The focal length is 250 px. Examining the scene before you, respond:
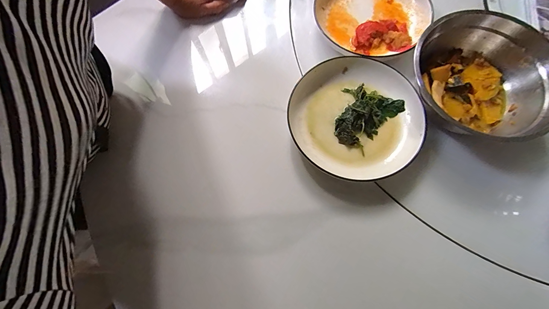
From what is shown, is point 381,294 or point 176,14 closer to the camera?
point 381,294

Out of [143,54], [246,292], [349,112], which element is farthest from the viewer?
[143,54]

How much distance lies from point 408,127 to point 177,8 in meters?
0.459

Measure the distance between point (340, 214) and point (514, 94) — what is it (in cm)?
35.1

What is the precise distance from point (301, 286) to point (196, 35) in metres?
0.468

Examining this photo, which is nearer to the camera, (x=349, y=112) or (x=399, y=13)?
(x=349, y=112)

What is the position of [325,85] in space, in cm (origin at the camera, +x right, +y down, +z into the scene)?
(8.7, -11.7, 42.3)

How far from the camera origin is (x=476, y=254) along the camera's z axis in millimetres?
359

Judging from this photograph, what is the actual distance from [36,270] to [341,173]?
12.49 inches

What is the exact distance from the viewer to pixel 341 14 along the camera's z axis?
47.0 cm

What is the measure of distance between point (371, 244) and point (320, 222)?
8.3cm

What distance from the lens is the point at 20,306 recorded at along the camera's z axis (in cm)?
14.8

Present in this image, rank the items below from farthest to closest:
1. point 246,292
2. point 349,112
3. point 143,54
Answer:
1. point 143,54
2. point 349,112
3. point 246,292

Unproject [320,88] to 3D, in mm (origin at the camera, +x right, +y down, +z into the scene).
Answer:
(79, -113, 424)

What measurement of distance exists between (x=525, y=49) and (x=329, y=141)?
1.147ft

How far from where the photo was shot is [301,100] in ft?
1.348

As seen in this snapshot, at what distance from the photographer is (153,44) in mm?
473

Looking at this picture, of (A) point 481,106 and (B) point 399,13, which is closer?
(A) point 481,106

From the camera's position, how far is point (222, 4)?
0.475m

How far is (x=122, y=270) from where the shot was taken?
1.158 feet

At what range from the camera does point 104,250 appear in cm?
35.8

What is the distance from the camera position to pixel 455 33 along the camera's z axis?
1.405 ft

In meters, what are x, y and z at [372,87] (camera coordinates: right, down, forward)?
(0.162, -0.112, 0.414)
